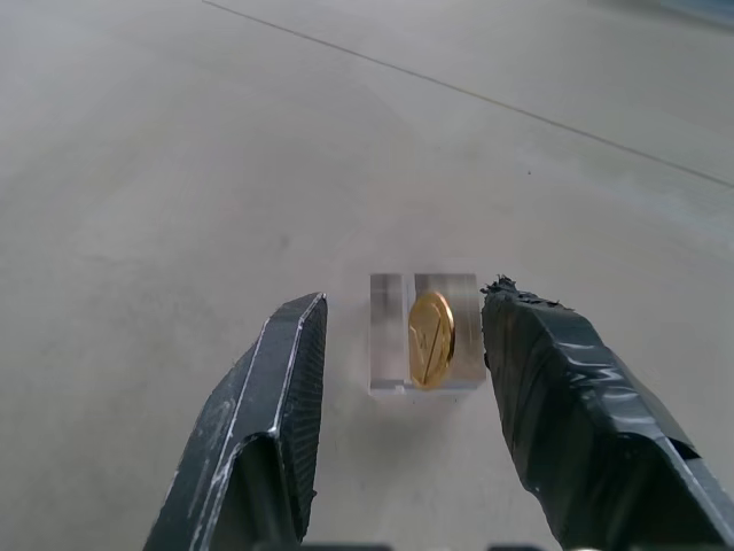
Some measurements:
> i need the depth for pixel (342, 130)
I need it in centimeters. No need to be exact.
19
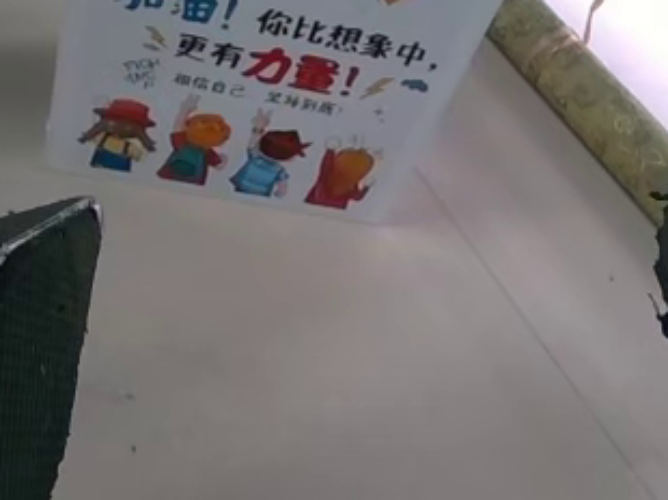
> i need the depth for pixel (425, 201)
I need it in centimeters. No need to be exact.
45
